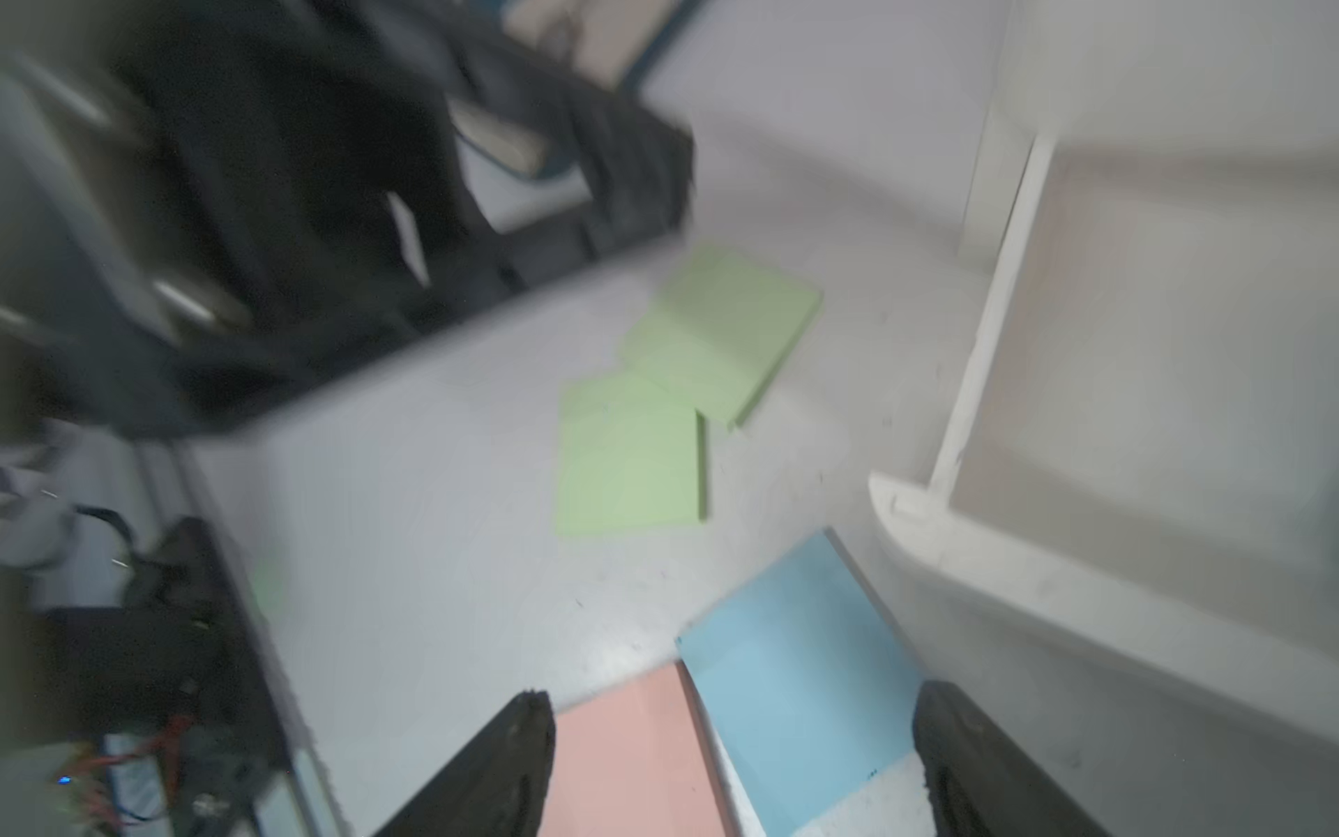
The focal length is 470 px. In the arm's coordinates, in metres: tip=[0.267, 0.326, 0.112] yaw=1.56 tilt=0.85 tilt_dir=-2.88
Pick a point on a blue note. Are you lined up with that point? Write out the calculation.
Blue note: at (797, 653)
Where the gripper would land if lowered vertically: (776, 656)
Offset right in the image ≈ 0.009 m
Offset up in the image ≈ 0.001 m
Image right, in the arm's axes = (cos(yaw), sin(yaw)) = (cos(1.56), sin(1.56)) = (0.011, 1.000)
Image up, in the arm's axes = (-sin(yaw), cos(yaw)) = (-1.000, 0.011)
Move = offset right × image right + offset up × image up = 0.009 × (0.011, 1.000) + 0.001 × (-1.000, 0.011) = (-0.001, 0.009) m
Goal = tip + move = (0.267, 0.326) + (-0.001, 0.009) = (0.266, 0.335) m
Distance to move = √((-0.001)² + 0.009²) = 0.009 m
Lined up (within 0.02 m)? 0.009 < 0.02, so yes
